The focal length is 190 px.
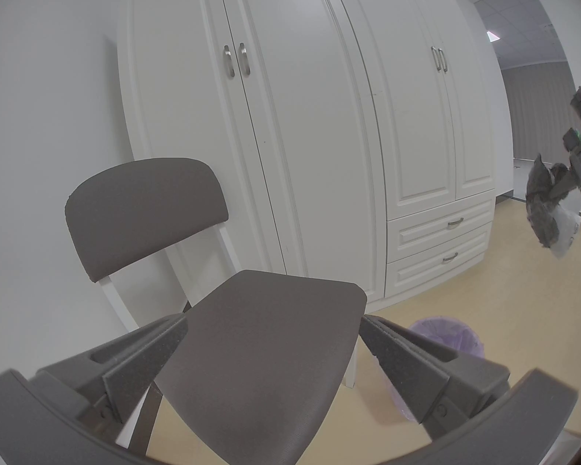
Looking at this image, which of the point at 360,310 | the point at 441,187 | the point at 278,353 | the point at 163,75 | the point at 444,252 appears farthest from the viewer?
the point at 444,252

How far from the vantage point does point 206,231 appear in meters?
0.578

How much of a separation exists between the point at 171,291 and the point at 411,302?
1201mm

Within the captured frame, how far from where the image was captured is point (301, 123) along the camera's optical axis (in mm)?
519

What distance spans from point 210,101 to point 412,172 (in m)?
0.720

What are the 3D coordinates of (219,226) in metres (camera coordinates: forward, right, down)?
(0.533, -0.208, -0.016)

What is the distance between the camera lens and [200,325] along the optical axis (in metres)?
0.359

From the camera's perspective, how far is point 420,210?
2.235 ft

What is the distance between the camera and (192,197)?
1.424 ft

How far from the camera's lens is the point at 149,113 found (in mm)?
426

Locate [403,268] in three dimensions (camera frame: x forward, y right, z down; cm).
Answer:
(76.5, 49.1, 15.8)

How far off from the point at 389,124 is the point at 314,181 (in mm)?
335

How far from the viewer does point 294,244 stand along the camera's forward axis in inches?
25.40

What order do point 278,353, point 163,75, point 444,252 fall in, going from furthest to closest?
1. point 444,252
2. point 163,75
3. point 278,353

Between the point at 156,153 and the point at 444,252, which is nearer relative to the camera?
the point at 156,153

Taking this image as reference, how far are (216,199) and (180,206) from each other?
114 mm

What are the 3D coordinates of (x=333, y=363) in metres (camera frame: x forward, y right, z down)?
(0.249, 0.067, 0.193)

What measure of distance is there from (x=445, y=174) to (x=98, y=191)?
109.9cm

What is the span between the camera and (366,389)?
514mm

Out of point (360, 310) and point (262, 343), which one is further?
point (360, 310)

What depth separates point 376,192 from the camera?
628mm

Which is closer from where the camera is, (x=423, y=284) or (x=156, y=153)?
(x=156, y=153)

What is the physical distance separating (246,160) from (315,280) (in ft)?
1.270
